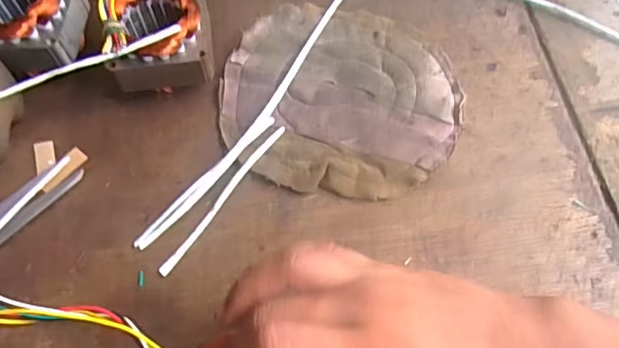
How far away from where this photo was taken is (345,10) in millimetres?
440

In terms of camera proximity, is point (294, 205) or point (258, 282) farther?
point (294, 205)

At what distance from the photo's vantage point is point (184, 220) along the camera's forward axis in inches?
13.60

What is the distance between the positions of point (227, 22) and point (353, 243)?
0.22 metres

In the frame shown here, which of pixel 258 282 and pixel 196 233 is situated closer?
pixel 258 282

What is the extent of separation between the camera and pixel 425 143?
1.212 ft

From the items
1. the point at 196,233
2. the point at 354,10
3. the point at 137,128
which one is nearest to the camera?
the point at 196,233

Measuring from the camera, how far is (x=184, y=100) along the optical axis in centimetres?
39.9

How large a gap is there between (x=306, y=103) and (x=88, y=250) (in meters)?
0.19

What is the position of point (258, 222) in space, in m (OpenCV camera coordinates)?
(-0.035, 0.034, 0.349)

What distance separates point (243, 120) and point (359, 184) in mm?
102

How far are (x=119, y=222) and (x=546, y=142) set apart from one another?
1.052 feet

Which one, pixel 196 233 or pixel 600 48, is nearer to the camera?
pixel 196 233

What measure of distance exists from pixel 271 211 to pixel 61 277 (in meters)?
0.14

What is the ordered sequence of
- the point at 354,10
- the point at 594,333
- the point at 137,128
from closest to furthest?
the point at 594,333 < the point at 137,128 < the point at 354,10

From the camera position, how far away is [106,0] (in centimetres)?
37.9

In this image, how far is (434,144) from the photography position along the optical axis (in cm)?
36.9

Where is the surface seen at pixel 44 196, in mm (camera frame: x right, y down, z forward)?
(-185, 16, 357)

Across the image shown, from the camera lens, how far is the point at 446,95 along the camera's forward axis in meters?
0.39

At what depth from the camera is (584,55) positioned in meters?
0.42

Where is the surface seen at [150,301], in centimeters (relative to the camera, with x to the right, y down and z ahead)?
(-10.2, 8.2, 32.2)

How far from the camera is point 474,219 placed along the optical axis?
352 mm

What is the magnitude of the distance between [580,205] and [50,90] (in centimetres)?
40.7
